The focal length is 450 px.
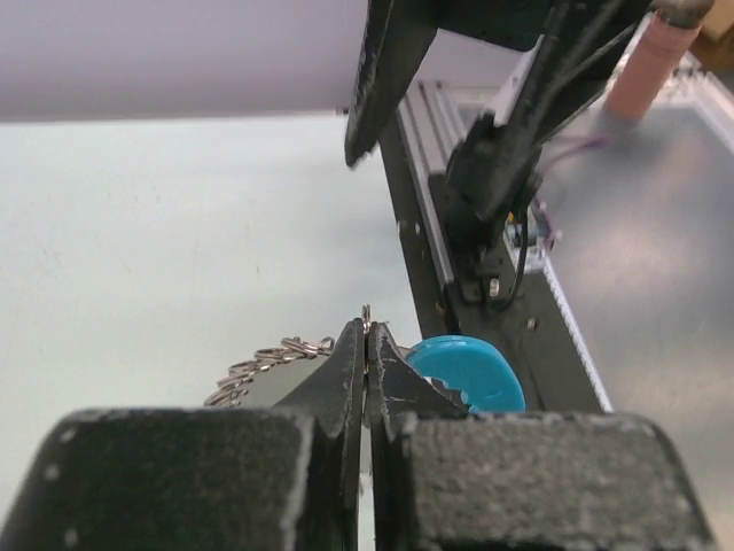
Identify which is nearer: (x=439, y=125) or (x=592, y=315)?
(x=592, y=315)

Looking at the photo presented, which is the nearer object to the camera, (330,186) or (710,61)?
(330,186)

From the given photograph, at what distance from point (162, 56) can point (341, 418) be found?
705 mm

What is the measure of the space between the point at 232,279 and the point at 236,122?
274 millimetres

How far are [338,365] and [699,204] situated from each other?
67.9 cm

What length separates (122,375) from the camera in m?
0.413

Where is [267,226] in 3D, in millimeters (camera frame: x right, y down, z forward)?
(-121, -61, 527)

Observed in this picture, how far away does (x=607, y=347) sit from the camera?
0.463 m

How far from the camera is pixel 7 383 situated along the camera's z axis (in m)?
0.401

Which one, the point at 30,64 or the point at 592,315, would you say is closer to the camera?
the point at 592,315

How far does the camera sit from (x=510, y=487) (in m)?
0.031

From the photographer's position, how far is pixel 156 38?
1.977 ft

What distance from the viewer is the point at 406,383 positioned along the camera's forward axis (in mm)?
94

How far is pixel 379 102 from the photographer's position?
140 mm

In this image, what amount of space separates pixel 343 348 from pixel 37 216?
552 millimetres

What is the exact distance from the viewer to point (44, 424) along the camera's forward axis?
0.385 meters

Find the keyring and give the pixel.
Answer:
[367, 312]

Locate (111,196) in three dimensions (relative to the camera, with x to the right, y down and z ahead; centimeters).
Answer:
(-31.3, -9.9, 53.6)
